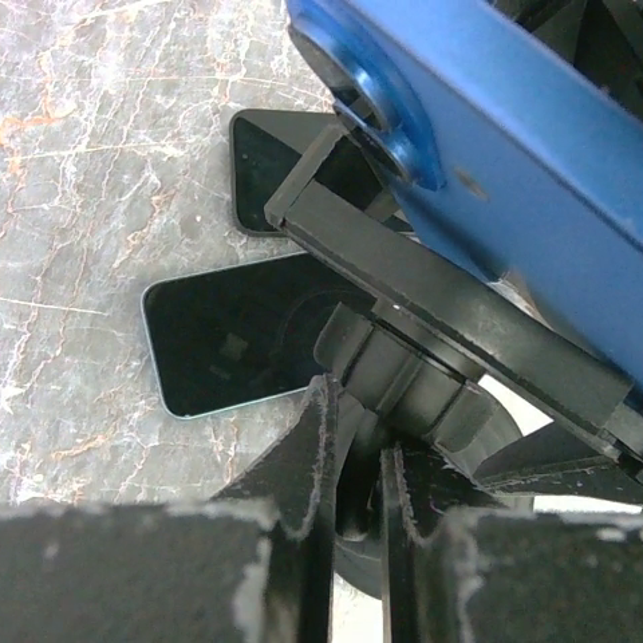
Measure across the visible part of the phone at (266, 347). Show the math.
Physical span ≈ 7.0 cm
Endpoints: (248, 263), (277, 396)
Apparent span = √((277 − 248)² + (396 − 263)²) = 136 px
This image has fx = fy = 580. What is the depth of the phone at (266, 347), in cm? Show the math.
Depth = focal length × physical span ÷ apparent span = 580 × 7.0 ÷ 136 = 29.9 cm
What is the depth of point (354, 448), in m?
0.102
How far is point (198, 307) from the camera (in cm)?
29.3
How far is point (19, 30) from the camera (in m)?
0.301
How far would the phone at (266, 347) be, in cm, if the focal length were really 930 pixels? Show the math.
Depth = focal length × physical span ÷ apparent span = 930 × 7.0 ÷ 136 = 47.9 cm
